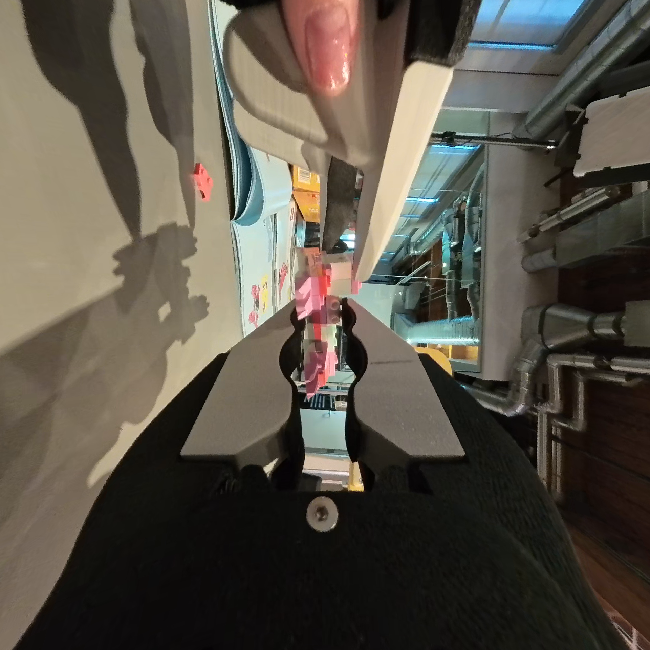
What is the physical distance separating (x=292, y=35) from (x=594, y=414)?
12.544 feet

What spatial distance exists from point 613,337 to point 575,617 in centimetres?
290.6

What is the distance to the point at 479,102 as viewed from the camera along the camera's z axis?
9.370 ft

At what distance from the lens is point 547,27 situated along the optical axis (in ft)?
8.319

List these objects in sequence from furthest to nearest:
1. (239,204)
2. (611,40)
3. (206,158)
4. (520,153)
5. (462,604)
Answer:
(520,153) → (611,40) → (239,204) → (206,158) → (462,604)

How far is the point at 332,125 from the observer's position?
80 millimetres

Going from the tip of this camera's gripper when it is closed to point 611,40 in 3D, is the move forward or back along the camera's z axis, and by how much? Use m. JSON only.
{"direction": "forward", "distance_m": 1.823}

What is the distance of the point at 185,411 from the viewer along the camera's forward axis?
0.245ft

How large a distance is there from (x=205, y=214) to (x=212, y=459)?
0.166 m

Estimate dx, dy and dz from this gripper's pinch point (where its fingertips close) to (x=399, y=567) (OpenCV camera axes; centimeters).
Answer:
(1.2, 5.2, -11.0)

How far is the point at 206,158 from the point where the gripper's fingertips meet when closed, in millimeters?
124

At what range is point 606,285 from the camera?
2614mm

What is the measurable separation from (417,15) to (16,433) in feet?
0.506

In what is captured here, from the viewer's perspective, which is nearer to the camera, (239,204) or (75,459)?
(75,459)

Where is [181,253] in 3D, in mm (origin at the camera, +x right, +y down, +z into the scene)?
(-83, -41, 157)

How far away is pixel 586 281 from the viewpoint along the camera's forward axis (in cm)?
281.0

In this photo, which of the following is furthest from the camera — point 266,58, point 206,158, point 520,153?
point 520,153

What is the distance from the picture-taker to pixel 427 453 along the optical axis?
2.53 inches

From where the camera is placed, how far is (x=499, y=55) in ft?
8.918

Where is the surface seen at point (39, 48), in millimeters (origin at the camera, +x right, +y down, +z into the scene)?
(-82, -79, 78)

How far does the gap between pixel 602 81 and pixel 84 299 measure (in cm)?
126.6

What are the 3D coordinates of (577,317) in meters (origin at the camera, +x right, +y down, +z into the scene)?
(2.135, -0.067, 2.307)

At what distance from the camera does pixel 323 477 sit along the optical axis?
4.171 metres

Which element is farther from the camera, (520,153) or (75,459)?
(520,153)

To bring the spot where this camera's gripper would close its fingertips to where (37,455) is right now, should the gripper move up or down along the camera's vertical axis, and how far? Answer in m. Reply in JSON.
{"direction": "down", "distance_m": 0.055}

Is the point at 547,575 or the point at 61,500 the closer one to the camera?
the point at 547,575

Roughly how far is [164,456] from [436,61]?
118 millimetres
